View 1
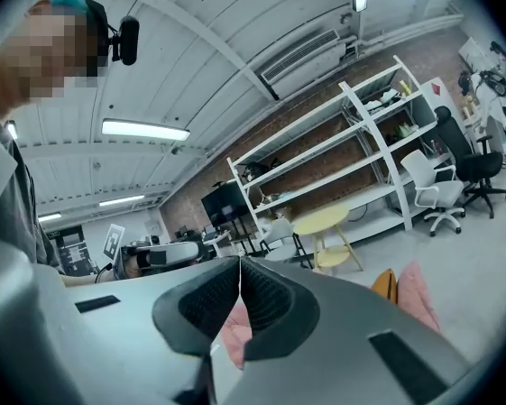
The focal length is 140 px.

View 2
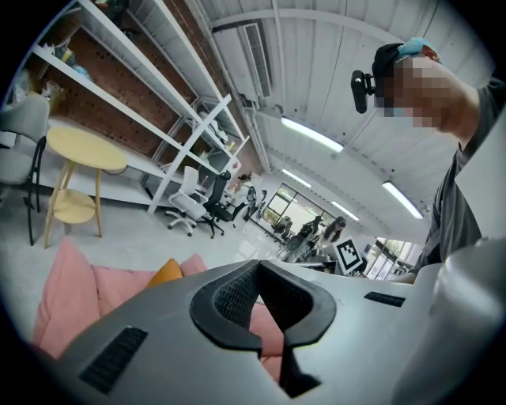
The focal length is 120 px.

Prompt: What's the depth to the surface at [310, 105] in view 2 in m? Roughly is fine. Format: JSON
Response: {"estimate_m": 1.7}

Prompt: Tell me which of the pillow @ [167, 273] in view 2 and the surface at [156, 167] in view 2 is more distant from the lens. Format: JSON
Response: {"estimate": "surface at [156, 167] in view 2"}

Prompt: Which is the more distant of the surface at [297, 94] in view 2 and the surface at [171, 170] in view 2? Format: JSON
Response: {"estimate": "surface at [297, 94] in view 2"}

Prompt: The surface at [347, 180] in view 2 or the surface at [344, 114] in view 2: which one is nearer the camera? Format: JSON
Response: {"estimate": "surface at [344, 114] in view 2"}

